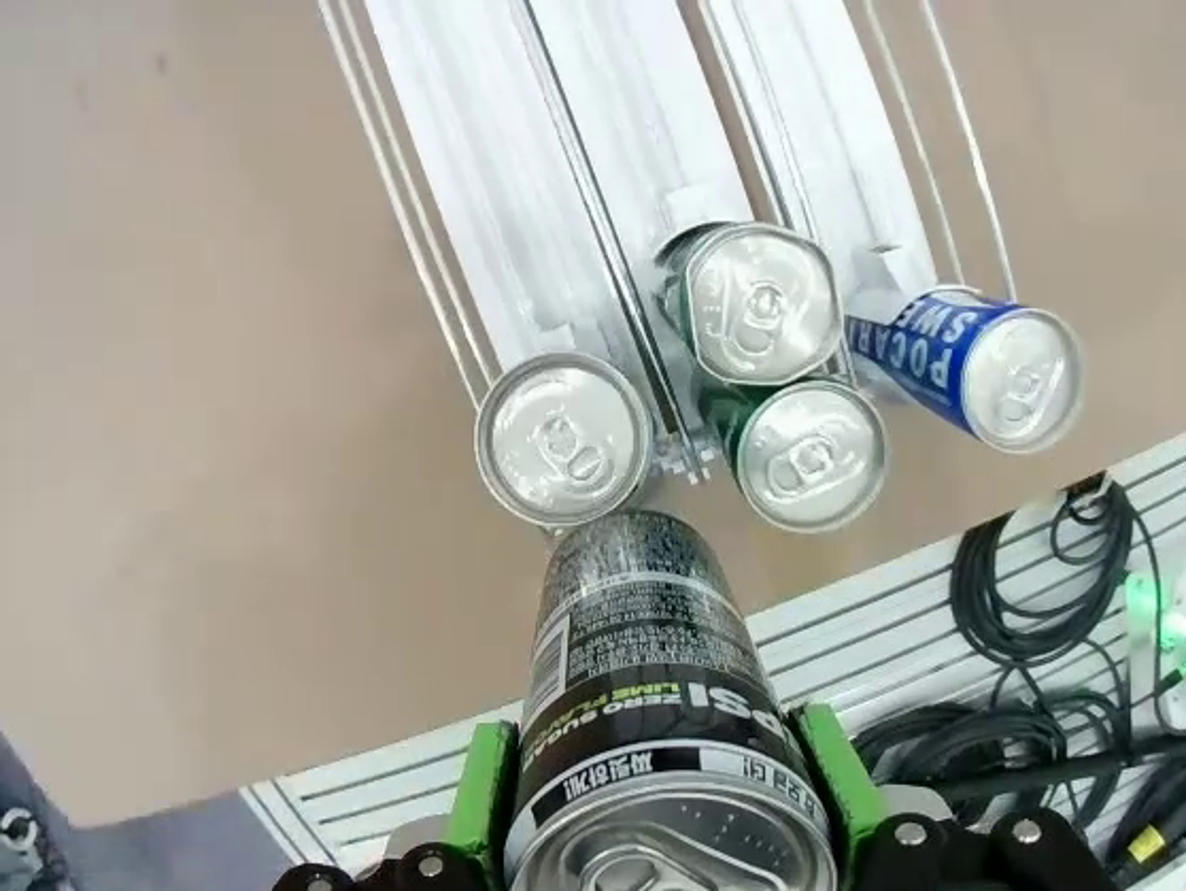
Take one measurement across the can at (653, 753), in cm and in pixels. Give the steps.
Actual size ≈ 4.7 cm
Edge pixels: (521, 753), (802, 753)
Size in pixels = 802 − 521 = 281 px
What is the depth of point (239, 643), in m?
0.397
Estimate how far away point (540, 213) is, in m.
0.334
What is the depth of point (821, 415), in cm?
24.5
